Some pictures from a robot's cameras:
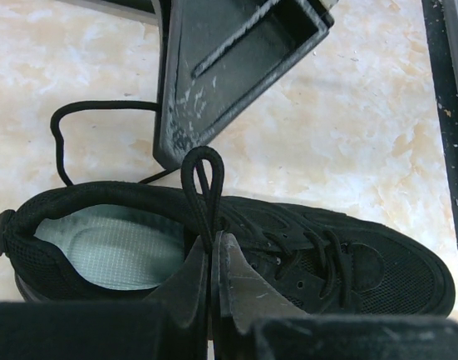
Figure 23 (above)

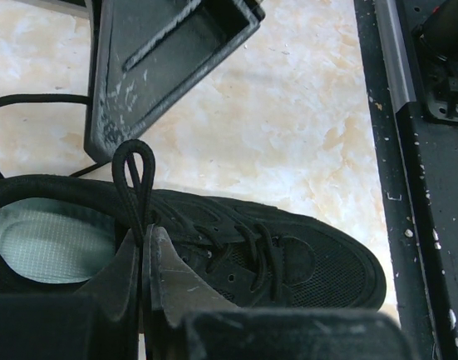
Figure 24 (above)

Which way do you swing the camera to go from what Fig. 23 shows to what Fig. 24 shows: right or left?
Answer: Right
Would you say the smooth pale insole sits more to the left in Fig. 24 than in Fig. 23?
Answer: Yes
